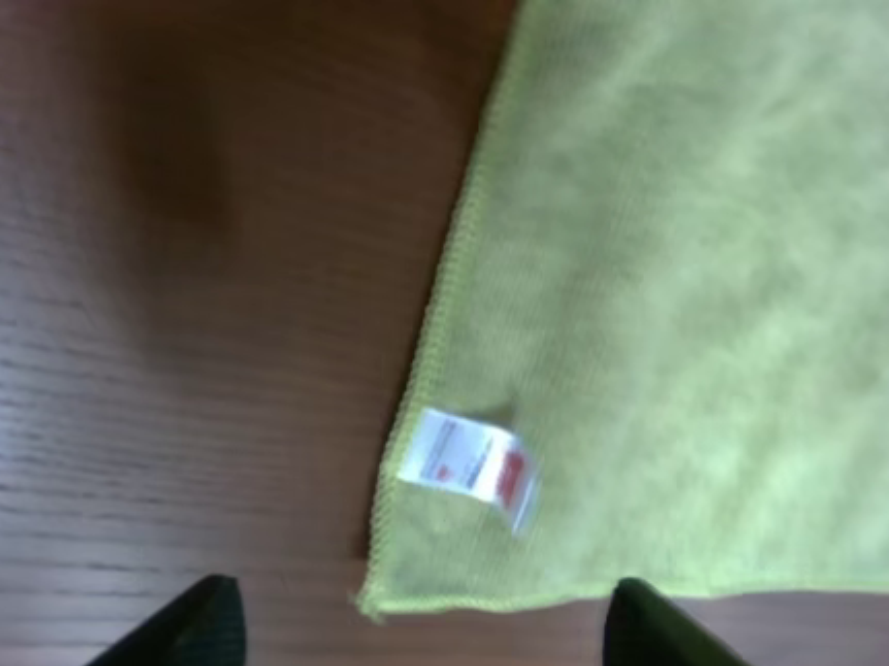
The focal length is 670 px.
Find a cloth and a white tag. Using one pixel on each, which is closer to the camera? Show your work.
Cloth: pixel (749, 310), depth ≈ 20.7 cm
White tag: pixel (465, 456), depth ≈ 18.2 cm
Comparison: 18.2 < 20.7
Closer: white tag
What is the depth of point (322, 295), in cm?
15.2
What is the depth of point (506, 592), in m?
0.208
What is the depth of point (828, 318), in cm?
22.4
